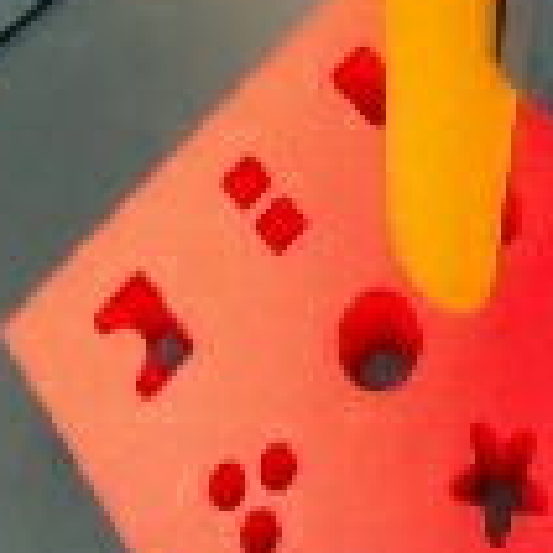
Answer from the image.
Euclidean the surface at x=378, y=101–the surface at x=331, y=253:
0.086 m.
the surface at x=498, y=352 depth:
0.338 m.
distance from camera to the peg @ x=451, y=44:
0.141 m.
